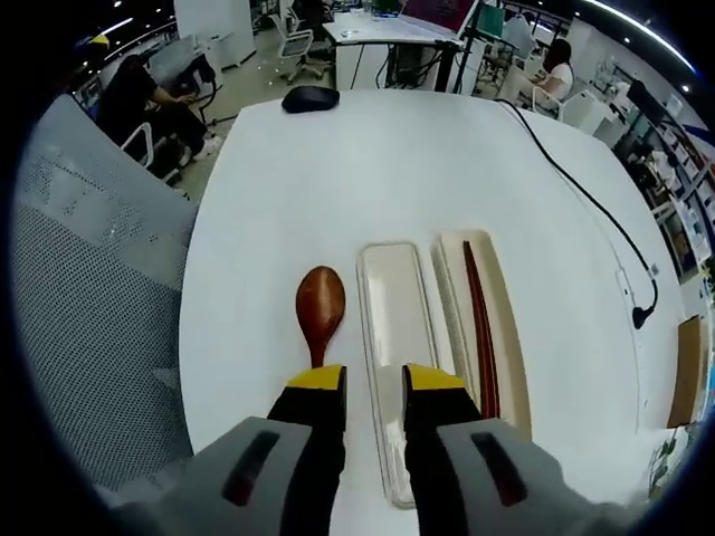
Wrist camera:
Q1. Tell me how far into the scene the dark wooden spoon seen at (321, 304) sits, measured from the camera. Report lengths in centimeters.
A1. ~17.7cm

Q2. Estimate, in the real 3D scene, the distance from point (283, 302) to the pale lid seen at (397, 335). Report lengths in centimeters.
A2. ~9.8cm

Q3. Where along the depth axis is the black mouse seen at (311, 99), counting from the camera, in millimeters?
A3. ~310mm

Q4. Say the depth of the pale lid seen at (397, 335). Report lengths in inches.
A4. ~7.0in

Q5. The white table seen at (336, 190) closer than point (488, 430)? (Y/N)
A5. N

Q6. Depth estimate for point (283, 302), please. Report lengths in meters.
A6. ~0.188m

